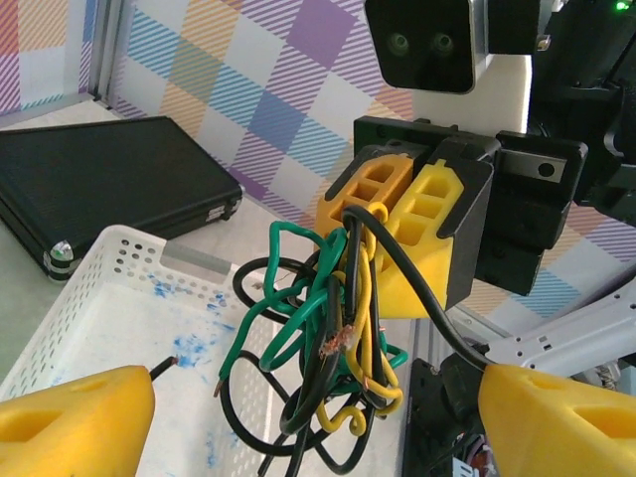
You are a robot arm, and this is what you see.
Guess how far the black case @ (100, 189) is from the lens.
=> Depth: 48.3 cm.
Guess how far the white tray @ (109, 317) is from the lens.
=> Depth: 44.3 cm.
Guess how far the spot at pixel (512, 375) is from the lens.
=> Depth: 8.2 cm.
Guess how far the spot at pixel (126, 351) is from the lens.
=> Depth: 42.5 cm.
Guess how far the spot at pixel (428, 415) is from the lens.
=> Depth: 52.0 cm.
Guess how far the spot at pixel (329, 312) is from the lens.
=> Depth: 10.6 cm.
